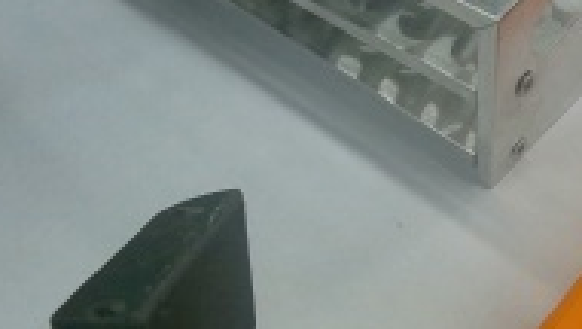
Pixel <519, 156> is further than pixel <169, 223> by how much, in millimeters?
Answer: About 133 millimetres
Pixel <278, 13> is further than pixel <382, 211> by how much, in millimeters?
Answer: About 44 millimetres
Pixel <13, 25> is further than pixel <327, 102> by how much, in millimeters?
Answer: About 70 millimetres
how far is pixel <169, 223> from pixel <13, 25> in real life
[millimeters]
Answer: About 273 millimetres
